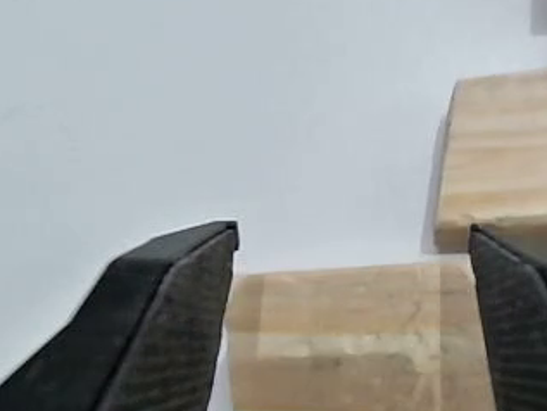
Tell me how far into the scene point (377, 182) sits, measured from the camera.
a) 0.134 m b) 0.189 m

a) 0.134 m

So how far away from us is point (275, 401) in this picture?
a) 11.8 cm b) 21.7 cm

a) 11.8 cm

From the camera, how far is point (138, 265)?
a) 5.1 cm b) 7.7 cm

b) 7.7 cm

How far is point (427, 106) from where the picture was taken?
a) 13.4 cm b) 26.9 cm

a) 13.4 cm

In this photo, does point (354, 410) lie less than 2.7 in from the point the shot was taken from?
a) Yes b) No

b) No

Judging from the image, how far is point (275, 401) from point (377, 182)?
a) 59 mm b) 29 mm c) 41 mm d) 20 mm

a) 59 mm

